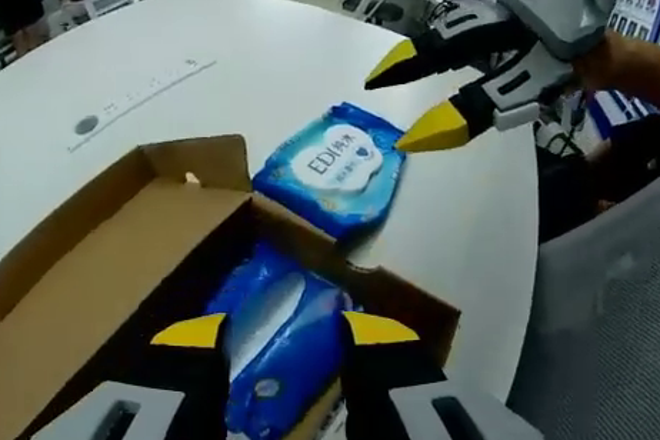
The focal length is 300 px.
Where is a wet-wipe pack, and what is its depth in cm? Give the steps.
Pixel: (335, 172)
Opposite edges: (291, 137), (391, 198)
Apparent size = √((391 - 291)² + (198 - 137)²) = 117 px
Actual size ≈ 11.8 cm
Depth = focal length · actual size / apparent size = 300 · 11.8 / 117 = 30.3 cm
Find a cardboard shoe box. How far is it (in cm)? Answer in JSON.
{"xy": [127, 260], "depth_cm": 17.8}
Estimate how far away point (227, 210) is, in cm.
18.4
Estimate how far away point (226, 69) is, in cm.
47.3
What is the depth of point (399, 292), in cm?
16.2
